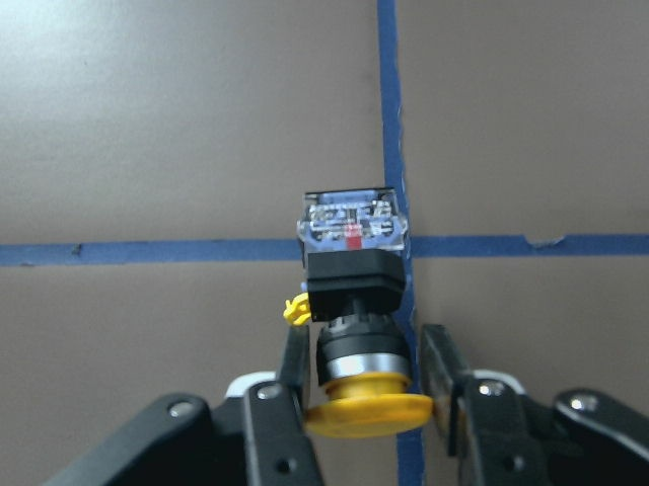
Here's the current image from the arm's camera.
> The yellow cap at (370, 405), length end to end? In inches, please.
It's about 1.3in long.
